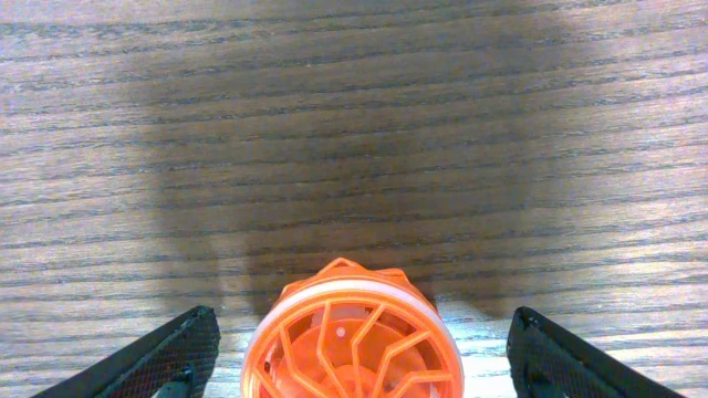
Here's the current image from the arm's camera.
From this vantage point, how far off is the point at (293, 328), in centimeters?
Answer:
8.0 centimetres
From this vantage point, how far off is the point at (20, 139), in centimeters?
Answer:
9.8 centimetres
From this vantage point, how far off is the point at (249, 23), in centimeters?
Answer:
9.3 centimetres
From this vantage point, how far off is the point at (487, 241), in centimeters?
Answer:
10.2 centimetres
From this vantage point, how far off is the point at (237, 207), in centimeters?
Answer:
10.0 centimetres
